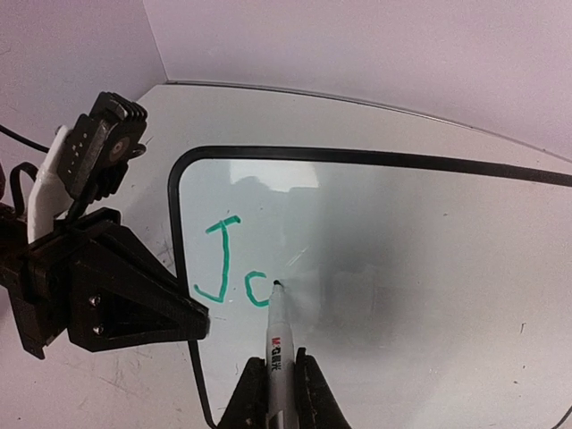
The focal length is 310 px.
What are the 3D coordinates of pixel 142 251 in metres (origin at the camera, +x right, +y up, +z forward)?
(-0.078, -0.020, 0.165)

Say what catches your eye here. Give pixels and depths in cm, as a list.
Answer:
- white marker (278, 335): 10.5 cm

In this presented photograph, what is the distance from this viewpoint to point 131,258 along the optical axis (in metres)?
0.157

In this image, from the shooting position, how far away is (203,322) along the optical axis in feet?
0.496

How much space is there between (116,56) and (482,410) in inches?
30.96

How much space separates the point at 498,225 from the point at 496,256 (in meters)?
0.016

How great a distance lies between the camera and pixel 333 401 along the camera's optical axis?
67 millimetres

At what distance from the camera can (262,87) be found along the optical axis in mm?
611

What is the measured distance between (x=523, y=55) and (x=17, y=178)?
606mm

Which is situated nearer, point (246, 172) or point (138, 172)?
point (246, 172)

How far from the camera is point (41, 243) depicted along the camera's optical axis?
12.8 centimetres

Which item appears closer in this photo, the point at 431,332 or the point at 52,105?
the point at 431,332

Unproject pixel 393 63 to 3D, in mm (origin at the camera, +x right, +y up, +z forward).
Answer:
(194, 257, 452)

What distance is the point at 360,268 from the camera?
0.132m

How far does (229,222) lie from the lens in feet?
0.442

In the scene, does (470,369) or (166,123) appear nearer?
(470,369)

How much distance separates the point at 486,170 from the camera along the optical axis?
10.6 cm

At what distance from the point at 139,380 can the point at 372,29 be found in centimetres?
57.1
